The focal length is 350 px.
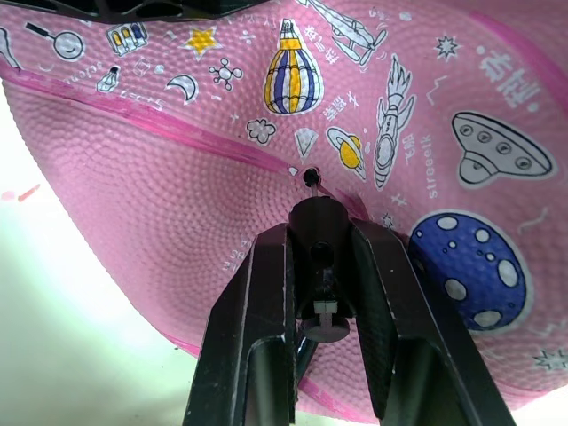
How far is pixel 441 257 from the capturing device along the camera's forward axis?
0.07 metres

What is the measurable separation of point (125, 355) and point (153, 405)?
29 millimetres

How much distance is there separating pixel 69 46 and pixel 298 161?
0.06m

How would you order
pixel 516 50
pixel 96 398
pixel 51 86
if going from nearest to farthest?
pixel 516 50 < pixel 51 86 < pixel 96 398

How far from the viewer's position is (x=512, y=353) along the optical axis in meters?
0.07

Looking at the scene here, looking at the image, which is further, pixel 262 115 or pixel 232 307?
pixel 262 115

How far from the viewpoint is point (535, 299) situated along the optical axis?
6.4cm

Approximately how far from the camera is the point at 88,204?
0.306 feet

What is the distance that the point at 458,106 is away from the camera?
0.07m

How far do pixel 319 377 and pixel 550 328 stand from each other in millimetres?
60

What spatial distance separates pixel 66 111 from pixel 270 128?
2.07 inches

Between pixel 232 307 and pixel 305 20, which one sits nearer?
pixel 232 307

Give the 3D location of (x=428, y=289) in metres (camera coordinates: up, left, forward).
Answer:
(-0.014, -0.027, 0.064)

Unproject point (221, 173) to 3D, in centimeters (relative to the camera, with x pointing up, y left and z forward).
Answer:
(1.1, 1.8, 9.8)

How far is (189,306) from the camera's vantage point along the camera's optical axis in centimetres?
10.2

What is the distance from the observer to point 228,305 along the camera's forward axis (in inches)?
2.57

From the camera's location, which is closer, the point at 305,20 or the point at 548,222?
the point at 548,222

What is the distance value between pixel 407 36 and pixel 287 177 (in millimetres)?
49

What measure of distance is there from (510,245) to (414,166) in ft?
0.08

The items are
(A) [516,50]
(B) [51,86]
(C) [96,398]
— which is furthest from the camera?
(C) [96,398]

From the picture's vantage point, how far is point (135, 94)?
0.09 metres

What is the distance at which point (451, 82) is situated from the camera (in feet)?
0.22

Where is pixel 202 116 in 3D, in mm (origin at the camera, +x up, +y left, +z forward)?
(24, 21, 90)
